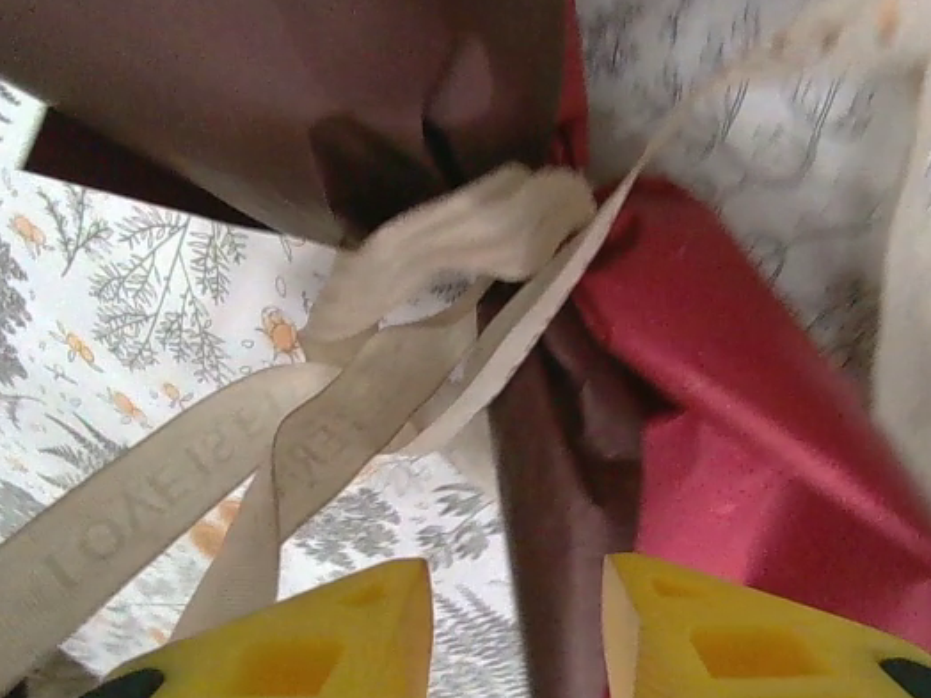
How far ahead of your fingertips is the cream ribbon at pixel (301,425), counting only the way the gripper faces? 3 in.
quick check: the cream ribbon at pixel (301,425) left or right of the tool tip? I'd say left.
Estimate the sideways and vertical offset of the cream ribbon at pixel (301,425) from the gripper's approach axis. The gripper should go 2 in left and 1 in down.
